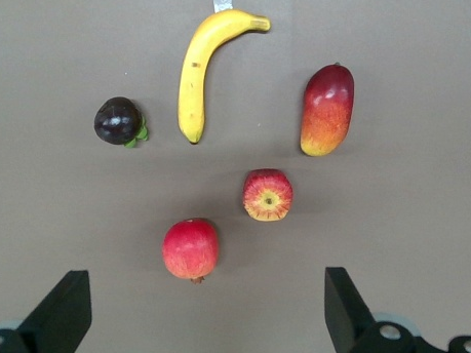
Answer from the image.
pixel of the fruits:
<191, 249>
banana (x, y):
<201, 67>
